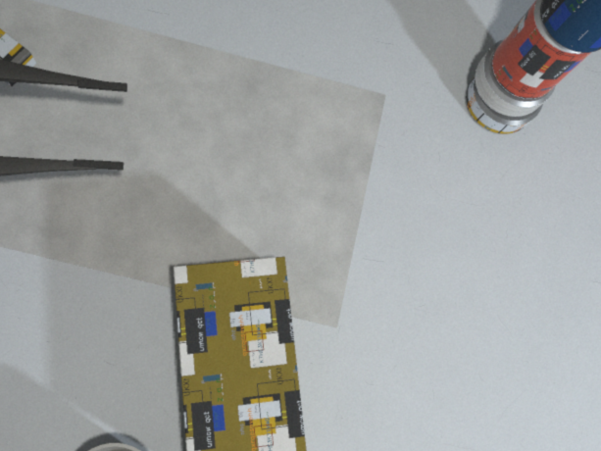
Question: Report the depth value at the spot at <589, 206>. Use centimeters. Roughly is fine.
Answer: About 79cm

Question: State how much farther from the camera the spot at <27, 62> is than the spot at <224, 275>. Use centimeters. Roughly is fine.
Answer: About 10cm

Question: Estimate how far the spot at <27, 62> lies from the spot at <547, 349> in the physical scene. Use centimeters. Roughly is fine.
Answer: About 65cm

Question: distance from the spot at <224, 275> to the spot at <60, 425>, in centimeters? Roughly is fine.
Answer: About 22cm

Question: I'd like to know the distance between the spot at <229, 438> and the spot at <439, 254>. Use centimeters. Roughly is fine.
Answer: About 31cm

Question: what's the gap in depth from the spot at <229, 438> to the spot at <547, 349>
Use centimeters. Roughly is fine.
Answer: About 14cm

